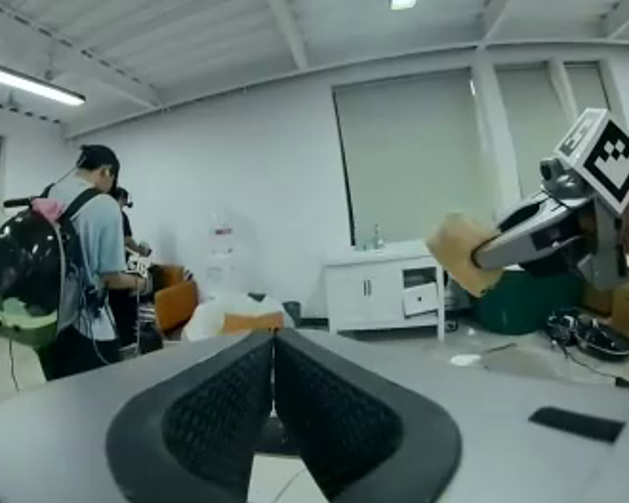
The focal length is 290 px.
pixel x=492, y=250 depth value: 0.28 m
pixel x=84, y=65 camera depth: 1.80 m
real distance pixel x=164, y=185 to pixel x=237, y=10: 2.20 m
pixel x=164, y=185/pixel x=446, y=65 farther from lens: pixel x=164, y=185
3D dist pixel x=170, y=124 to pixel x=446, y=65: 3.38 m
